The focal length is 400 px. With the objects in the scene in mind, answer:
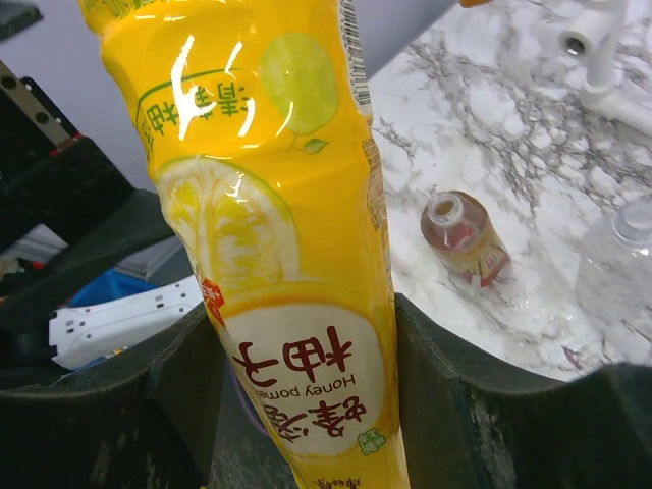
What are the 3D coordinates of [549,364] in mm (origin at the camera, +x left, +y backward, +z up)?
(-242, -435, -128)

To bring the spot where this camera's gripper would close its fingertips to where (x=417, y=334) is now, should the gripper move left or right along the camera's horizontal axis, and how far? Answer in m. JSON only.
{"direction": "right", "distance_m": 0.028}

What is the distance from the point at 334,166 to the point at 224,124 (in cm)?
2.5

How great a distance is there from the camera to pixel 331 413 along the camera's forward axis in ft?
0.369

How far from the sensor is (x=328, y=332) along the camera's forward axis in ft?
0.329

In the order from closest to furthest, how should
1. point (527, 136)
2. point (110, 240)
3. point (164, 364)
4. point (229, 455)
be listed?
point (164, 364) → point (110, 240) → point (527, 136) → point (229, 455)

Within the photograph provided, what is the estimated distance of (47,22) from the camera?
460mm

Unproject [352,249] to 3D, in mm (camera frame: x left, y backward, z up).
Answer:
(-6, -95, 0)

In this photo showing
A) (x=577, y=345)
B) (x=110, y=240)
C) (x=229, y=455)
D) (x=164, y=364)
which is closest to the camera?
(x=164, y=364)

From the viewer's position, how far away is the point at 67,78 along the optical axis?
0.509 meters

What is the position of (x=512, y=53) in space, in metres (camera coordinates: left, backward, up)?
(-0.267, -0.574, 0.282)

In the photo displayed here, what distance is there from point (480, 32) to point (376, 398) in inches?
26.09

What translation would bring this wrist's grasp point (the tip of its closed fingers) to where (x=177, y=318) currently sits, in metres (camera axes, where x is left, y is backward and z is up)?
(0.178, -0.335, -0.067)

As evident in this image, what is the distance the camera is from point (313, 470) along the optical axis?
12.6 centimetres

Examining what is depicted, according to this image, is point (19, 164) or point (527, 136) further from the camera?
point (527, 136)

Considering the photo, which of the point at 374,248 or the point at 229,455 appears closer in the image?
the point at 374,248

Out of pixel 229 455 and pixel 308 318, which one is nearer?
pixel 308 318

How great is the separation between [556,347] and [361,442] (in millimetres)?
400

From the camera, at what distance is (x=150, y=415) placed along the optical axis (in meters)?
0.069

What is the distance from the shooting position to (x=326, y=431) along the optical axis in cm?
11.6

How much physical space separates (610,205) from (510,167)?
12.3 centimetres

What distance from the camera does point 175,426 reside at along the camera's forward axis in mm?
79

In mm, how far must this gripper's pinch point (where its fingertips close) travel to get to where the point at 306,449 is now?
51

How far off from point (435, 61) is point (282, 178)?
64.7 cm

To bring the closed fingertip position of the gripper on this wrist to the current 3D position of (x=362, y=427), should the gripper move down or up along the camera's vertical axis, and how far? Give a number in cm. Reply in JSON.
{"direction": "down", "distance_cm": 3.4}

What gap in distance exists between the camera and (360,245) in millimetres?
96

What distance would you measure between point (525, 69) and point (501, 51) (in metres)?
0.052
